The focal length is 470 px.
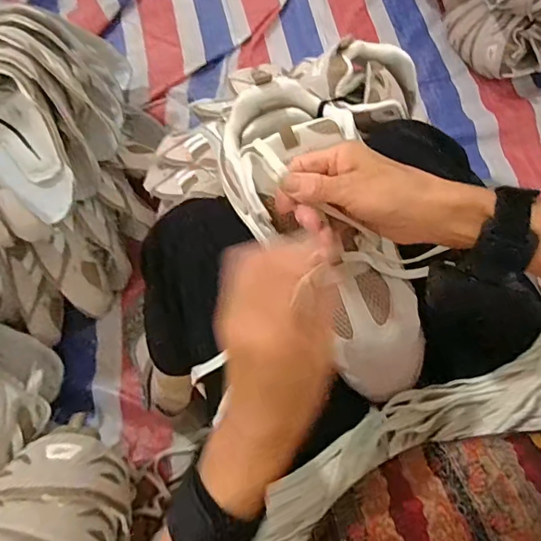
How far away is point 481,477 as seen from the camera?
1.088 ft

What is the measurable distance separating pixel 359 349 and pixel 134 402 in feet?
1.67

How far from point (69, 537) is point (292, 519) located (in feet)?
1.07

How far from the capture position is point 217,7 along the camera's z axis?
97.3 cm

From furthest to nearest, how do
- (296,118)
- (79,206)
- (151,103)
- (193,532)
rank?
1. (151,103)
2. (79,206)
3. (296,118)
4. (193,532)

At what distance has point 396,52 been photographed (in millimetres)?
489

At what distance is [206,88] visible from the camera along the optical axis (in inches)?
36.43

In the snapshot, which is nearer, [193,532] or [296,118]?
[193,532]

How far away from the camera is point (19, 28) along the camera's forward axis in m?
0.68

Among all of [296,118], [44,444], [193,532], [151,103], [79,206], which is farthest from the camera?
[151,103]

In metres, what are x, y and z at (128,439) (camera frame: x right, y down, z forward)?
(-0.193, 0.229, 0.787)

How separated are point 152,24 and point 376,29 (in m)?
0.49

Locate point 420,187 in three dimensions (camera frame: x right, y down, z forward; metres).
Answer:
(0.099, -0.055, 0.287)

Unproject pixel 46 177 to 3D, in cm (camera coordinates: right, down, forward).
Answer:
(-31.4, -14.5, 71.7)

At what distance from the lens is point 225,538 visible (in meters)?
0.30

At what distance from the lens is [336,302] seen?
1.248 feet

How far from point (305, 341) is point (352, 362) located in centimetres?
13.4

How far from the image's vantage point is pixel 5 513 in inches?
24.35

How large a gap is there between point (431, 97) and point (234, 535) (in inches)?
31.17

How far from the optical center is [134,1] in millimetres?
1006

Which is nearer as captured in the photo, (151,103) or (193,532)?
(193,532)

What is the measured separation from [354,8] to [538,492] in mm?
942
